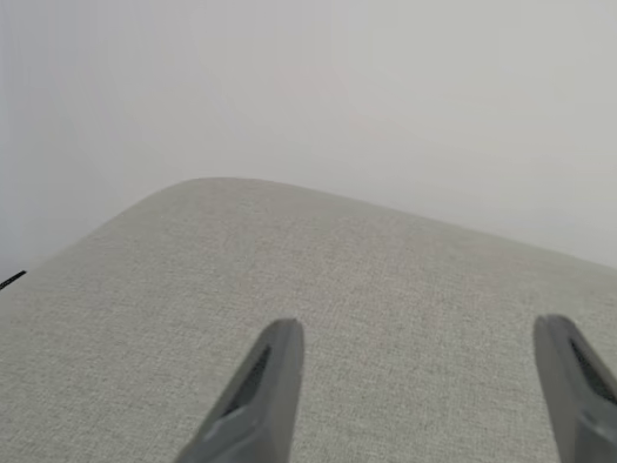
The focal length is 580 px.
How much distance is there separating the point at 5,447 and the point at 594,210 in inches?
24.78

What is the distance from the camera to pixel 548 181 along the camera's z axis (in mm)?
667

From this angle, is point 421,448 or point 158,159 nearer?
point 421,448

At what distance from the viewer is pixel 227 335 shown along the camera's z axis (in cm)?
34.9

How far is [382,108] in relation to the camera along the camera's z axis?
2.299 feet

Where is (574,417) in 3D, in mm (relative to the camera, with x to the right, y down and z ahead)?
(37, 26, 75)

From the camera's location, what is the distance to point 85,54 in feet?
2.616

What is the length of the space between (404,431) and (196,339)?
13.3 cm

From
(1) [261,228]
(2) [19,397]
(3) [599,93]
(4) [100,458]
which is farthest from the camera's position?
(3) [599,93]

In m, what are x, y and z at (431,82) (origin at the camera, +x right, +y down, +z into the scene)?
(0.142, -0.171, 0.670)

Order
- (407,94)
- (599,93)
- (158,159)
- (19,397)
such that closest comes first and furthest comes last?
1. (19,397)
2. (599,93)
3. (407,94)
4. (158,159)

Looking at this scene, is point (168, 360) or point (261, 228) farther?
point (261, 228)

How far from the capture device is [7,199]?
0.934 meters

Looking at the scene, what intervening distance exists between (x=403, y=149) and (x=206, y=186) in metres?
0.248

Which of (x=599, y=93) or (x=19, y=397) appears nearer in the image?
(x=19, y=397)

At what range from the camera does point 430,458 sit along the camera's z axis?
0.890ft

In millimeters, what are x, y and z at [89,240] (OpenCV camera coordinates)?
(-160, 8, 468)

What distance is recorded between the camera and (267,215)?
0.514m

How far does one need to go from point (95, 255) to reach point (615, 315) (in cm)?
38.3

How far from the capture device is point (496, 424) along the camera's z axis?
11.50 inches

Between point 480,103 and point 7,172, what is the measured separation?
2.175 feet

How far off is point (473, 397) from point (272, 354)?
24.6cm

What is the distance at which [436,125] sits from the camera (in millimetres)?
686
